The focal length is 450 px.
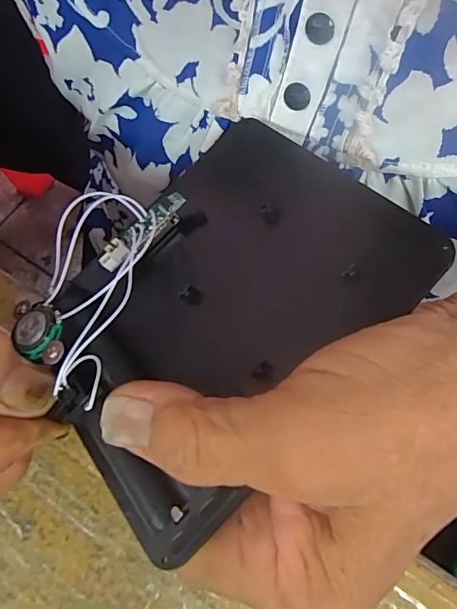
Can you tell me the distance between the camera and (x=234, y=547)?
0.443 ft

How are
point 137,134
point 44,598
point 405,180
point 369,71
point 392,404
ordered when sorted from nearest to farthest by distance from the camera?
point 392,404
point 369,71
point 405,180
point 44,598
point 137,134

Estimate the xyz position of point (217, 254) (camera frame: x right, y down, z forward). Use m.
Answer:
(-0.004, -0.022, 0.192)

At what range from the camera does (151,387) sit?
13.9 cm

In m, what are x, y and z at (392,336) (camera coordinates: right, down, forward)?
(0.043, 0.008, 0.119)

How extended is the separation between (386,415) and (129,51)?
189 mm

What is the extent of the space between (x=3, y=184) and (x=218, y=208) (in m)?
1.113

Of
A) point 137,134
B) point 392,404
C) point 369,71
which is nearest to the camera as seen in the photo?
point 392,404

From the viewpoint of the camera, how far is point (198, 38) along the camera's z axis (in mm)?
185

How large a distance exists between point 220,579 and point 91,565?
0.094m

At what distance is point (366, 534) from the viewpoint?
113 millimetres

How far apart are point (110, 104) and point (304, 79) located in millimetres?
104

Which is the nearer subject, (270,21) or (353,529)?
(353,529)

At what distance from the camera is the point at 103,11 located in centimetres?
19.1

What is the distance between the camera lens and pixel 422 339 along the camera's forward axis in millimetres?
116

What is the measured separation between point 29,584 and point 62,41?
240 millimetres

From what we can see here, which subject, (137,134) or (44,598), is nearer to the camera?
(44,598)

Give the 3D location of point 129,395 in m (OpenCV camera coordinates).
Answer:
(-0.028, 0.025, 0.139)

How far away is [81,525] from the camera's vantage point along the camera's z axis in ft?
0.695

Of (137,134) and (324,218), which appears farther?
(137,134)

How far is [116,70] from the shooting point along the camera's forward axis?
21.3cm

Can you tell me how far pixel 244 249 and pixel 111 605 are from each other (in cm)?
15.1

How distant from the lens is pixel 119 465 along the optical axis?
15.0cm
